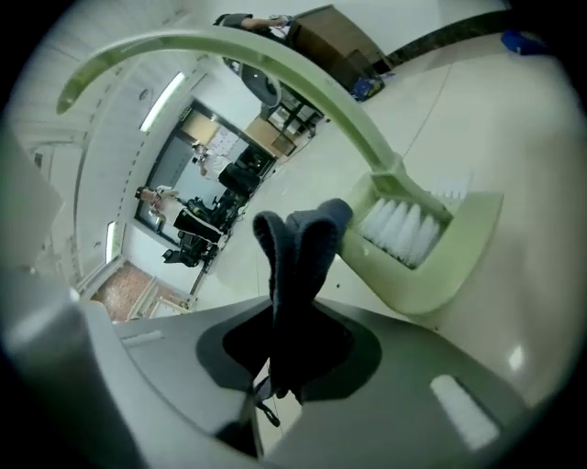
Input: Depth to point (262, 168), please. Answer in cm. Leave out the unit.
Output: 308.6
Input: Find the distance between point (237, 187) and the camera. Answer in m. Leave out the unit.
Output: 2.474
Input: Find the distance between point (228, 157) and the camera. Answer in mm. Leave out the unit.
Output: 2789
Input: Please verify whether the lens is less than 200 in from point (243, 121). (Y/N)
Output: Y
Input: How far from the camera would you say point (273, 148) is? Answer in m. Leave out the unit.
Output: 2.667
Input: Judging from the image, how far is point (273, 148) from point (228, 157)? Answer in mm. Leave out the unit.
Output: 1070
